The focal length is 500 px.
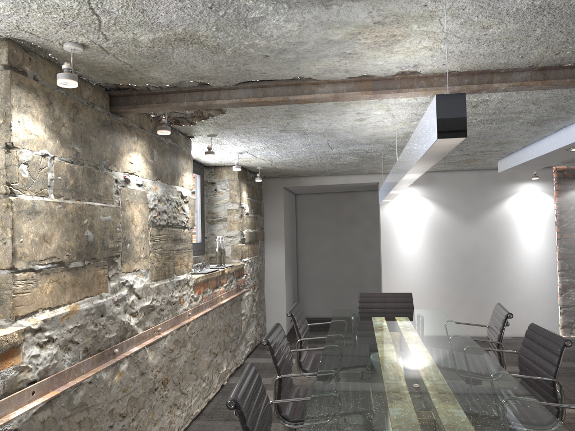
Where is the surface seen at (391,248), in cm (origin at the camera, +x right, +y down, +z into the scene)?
(138, 43, 657)

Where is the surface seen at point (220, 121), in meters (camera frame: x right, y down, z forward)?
(-0.45, -0.63, 3.33)

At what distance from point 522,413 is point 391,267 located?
4750mm

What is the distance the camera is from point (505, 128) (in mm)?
3784

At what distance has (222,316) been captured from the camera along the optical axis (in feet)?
15.1

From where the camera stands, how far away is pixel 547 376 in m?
2.53

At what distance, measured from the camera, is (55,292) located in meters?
2.08

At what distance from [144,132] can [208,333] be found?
188cm

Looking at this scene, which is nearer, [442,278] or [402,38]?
[402,38]

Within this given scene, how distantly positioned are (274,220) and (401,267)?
1796 mm

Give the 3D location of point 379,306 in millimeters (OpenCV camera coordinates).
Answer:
(819, 804, 4415)

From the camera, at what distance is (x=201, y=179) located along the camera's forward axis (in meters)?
5.28

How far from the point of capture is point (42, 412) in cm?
196

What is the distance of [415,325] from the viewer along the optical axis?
359cm

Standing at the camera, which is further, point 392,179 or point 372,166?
point 372,166

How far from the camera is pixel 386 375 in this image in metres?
2.38

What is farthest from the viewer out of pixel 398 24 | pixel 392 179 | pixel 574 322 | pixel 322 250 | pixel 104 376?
pixel 322 250

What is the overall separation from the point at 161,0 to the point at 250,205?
442 cm

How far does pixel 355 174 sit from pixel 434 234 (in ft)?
4.27

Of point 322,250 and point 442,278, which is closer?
point 442,278

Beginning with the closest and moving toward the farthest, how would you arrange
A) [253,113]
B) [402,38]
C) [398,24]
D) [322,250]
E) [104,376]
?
[398,24], [402,38], [104,376], [253,113], [322,250]

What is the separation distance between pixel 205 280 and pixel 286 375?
5.36 feet

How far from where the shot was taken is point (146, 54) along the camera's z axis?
80.9 inches
